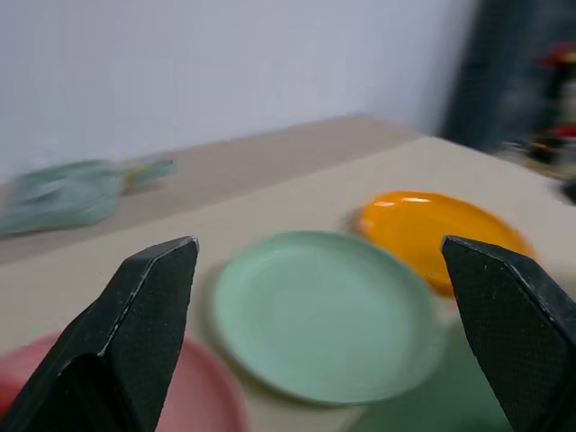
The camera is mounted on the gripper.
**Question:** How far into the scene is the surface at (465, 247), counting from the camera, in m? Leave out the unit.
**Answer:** 0.09

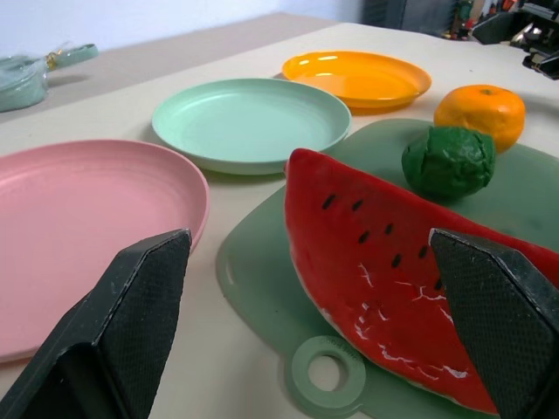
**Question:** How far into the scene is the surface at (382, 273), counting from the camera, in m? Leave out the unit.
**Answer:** 0.15

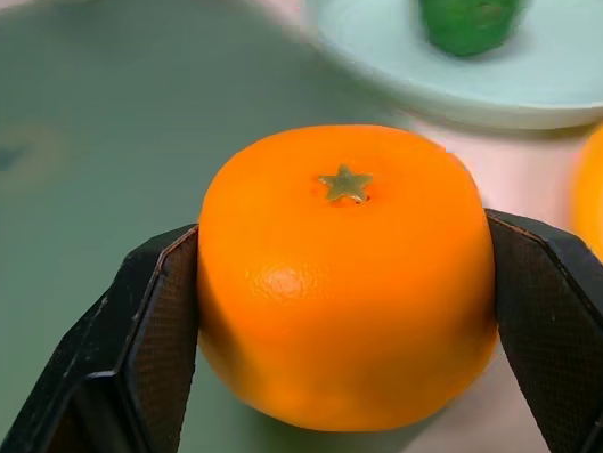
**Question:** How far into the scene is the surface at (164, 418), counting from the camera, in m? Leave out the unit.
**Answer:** 0.07

